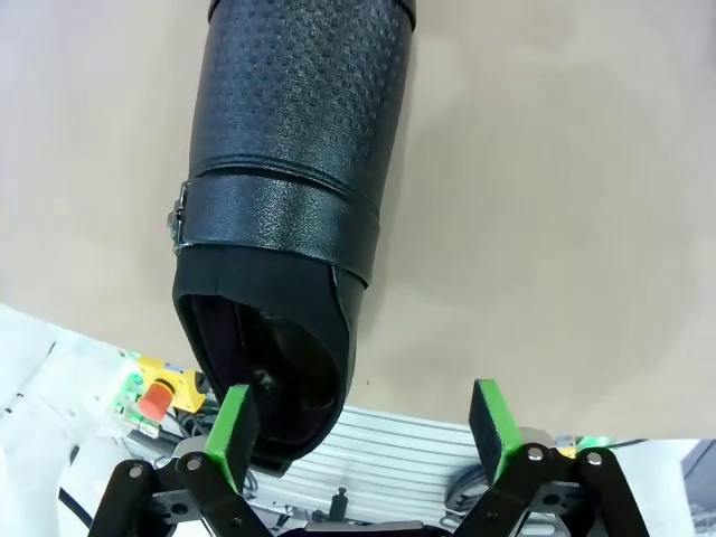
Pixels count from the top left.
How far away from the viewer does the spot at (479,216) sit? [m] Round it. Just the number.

0.20

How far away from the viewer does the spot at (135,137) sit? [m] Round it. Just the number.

0.20

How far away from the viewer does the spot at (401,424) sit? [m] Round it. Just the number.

0.51

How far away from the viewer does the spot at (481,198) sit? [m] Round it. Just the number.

0.19

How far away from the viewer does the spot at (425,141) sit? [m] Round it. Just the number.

0.18

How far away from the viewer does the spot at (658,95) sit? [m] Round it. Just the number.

0.14

